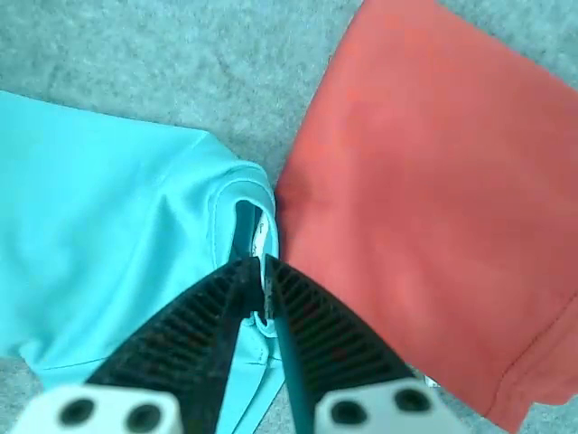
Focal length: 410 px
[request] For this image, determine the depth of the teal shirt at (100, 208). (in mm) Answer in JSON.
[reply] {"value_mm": 208}
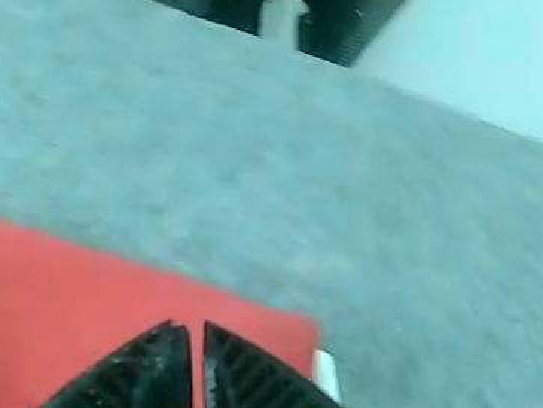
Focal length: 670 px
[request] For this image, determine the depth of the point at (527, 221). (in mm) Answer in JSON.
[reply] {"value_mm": 462}
